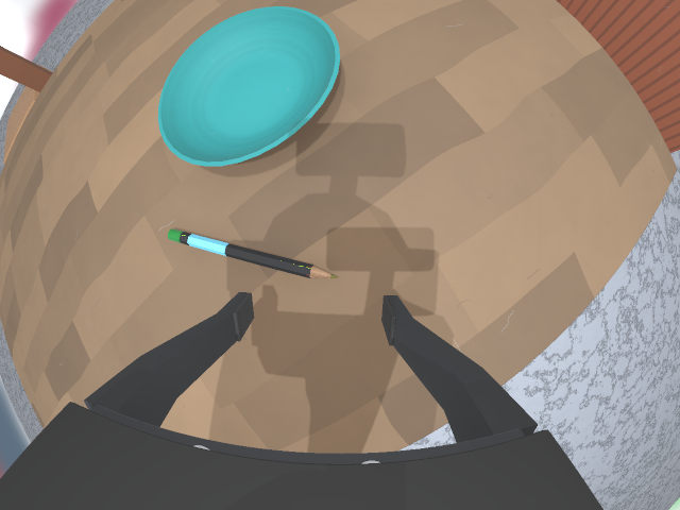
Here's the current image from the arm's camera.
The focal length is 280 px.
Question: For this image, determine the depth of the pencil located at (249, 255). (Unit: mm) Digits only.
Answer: 171

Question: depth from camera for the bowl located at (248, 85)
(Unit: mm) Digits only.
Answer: 178

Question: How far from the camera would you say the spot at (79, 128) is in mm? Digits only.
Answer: 211

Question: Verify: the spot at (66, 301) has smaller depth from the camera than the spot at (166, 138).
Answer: No.

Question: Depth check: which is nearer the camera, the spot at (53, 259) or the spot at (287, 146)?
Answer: spot at (287, 146)

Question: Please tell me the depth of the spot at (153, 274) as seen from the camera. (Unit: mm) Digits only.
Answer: 190

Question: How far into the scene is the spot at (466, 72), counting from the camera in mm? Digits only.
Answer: 162

